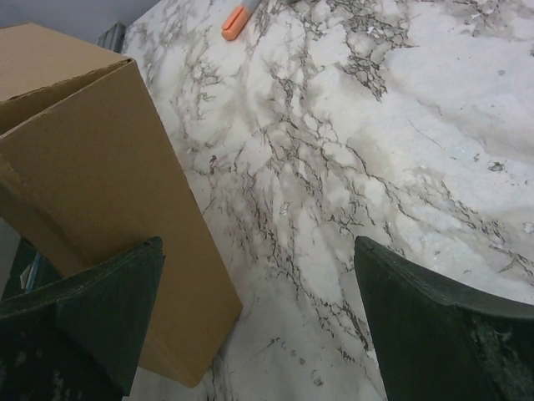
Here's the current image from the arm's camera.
If the camera wanted to lean toward the cardboard near (93, 184), which way would it lean, right or left?
left
If I add a logo on one half, which half keeps it off the part of the cardboard near (93, 184), right or left?
right
